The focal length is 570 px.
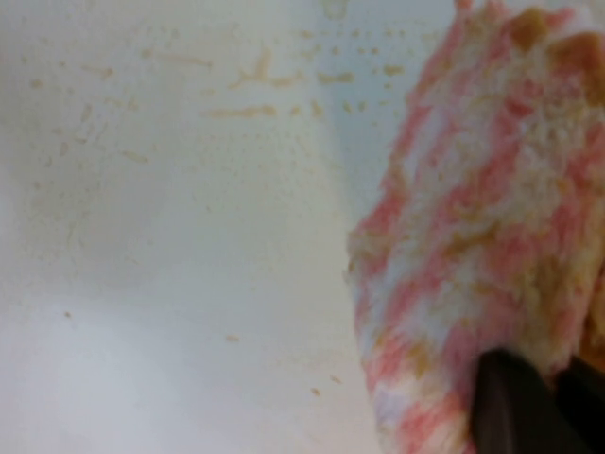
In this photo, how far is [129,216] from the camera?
0.655 feet

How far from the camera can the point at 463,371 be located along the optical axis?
124 millimetres

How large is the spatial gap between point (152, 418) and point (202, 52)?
0.412 feet

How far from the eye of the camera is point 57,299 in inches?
8.30

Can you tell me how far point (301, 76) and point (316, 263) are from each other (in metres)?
0.06

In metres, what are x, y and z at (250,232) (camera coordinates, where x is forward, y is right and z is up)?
(0.187, -0.014, 0.000)

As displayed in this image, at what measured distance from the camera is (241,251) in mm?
188

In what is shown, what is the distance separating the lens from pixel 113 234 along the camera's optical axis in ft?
0.66

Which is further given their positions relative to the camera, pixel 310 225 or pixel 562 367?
pixel 310 225

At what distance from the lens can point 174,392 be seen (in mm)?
198

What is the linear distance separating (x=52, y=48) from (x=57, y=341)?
0.345 ft

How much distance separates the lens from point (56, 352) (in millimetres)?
212

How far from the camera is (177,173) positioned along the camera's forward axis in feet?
0.62

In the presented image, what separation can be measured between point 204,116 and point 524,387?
0.419 ft

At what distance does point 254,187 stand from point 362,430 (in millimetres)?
83

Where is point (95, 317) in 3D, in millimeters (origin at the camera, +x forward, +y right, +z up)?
(207, -72, -30)

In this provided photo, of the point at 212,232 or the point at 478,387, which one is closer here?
the point at 478,387

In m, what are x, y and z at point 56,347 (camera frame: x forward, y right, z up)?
(0.212, -0.088, -0.042)

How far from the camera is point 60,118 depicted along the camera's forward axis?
200mm

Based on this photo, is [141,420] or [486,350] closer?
[486,350]

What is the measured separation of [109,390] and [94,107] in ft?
0.33
